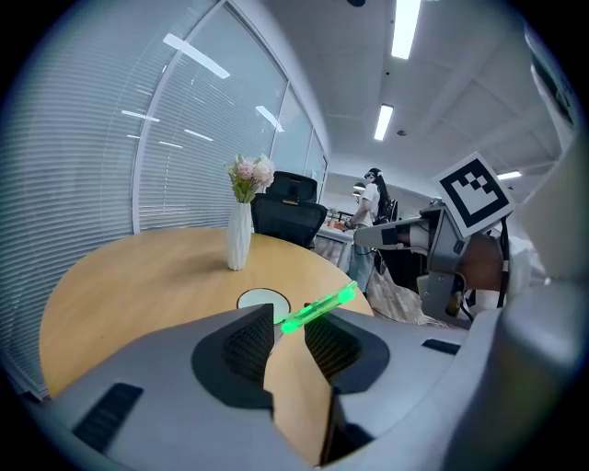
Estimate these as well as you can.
Query: Ranking the point located at <262, 299> and the point at <350, 153> by distance from the camera, which comes out farther?
Result: point at <350, 153>
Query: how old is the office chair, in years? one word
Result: Unknown
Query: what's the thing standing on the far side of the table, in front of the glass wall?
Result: White vase with flowers
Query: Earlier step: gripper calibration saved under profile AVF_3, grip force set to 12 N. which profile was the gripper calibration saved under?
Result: It was saved under profile AVF_3.
Query: What's the z-distance of the point at <351, 158> from the camera in feet? Roughly is fine. Digits only.
Result: 13
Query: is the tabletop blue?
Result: No, the tabletop is a light wood color.
